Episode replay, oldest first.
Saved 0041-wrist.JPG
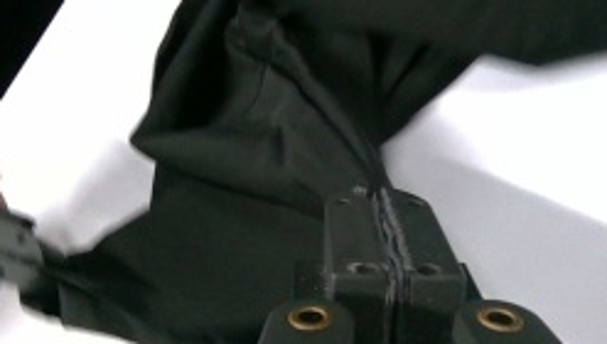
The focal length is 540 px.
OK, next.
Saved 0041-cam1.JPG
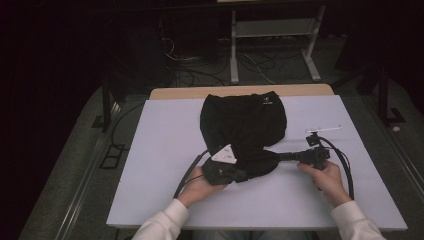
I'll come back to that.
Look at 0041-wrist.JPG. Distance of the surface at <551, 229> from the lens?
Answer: 12.6 cm
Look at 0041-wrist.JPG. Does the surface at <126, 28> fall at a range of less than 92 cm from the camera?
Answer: Yes
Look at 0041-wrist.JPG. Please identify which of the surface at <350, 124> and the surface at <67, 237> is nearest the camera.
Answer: The surface at <350, 124>
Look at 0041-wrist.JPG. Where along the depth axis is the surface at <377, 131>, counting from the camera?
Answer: 17.2 cm
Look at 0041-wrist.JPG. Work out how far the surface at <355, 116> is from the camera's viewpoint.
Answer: 17.2 cm
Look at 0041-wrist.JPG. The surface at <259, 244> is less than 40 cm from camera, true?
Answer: Yes
